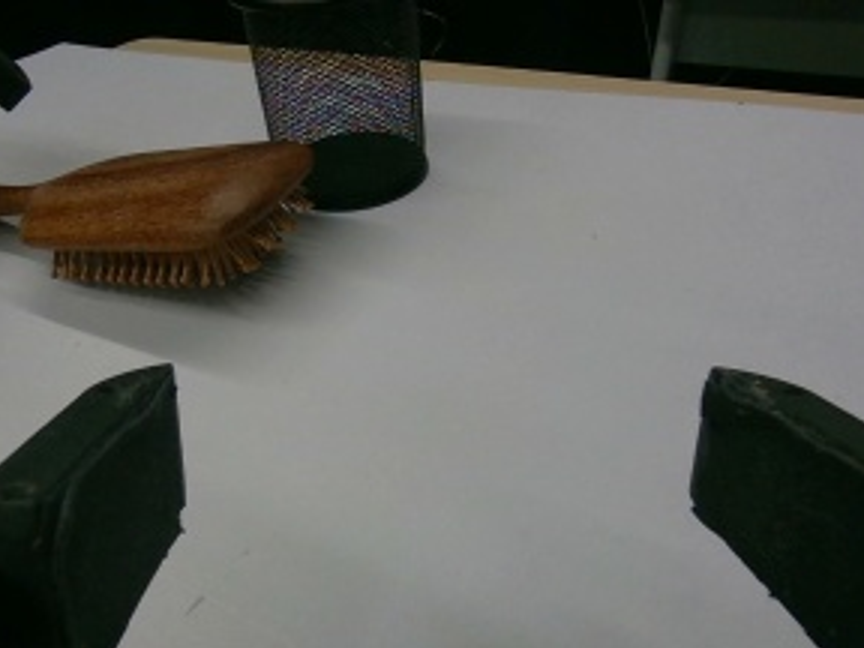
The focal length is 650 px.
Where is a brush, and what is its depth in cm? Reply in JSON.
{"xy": [172, 217], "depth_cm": 25.1}
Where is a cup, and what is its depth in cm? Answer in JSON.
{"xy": [334, 49], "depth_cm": 27.6}
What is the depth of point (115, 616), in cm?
7.3
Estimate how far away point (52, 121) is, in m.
0.464
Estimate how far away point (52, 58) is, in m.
0.584
